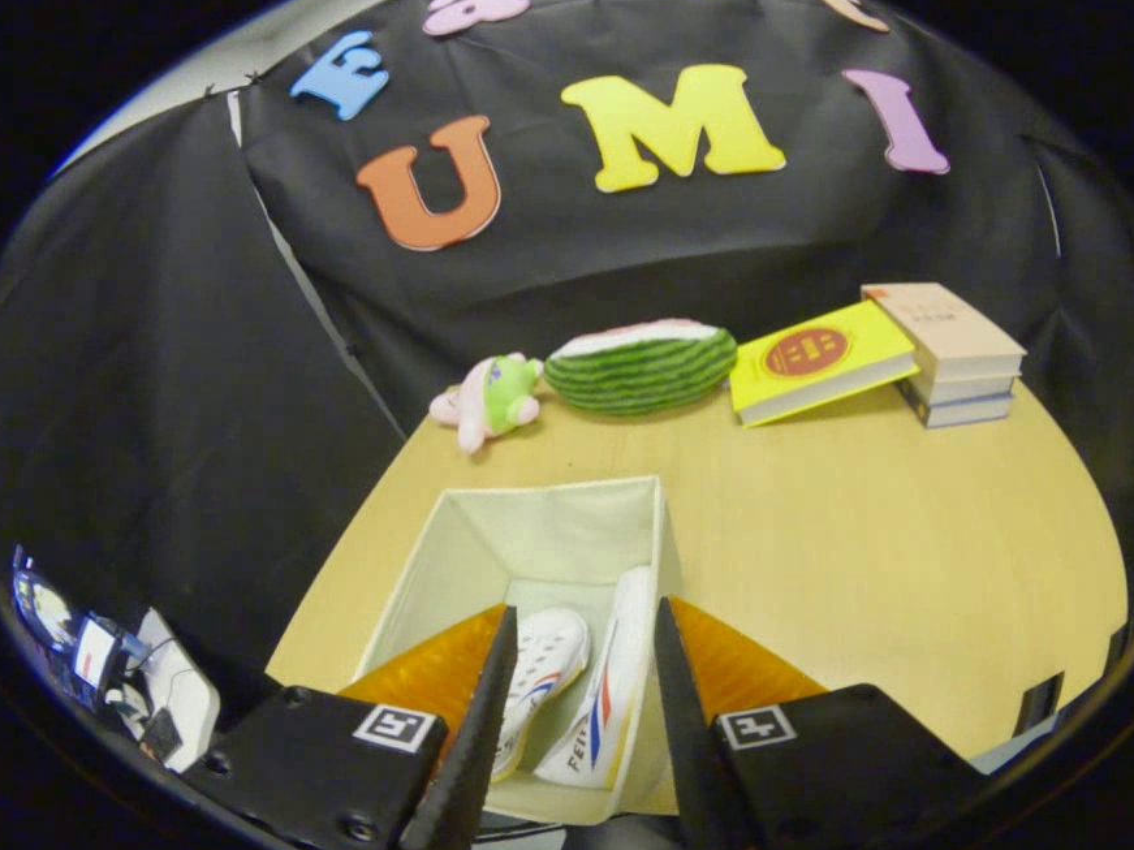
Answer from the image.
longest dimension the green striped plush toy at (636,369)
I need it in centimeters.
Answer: 29.9 cm
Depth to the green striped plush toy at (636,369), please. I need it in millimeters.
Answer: 600 mm
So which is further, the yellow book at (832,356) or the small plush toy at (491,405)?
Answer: The small plush toy
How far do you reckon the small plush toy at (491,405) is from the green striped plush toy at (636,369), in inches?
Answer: 10.0 in
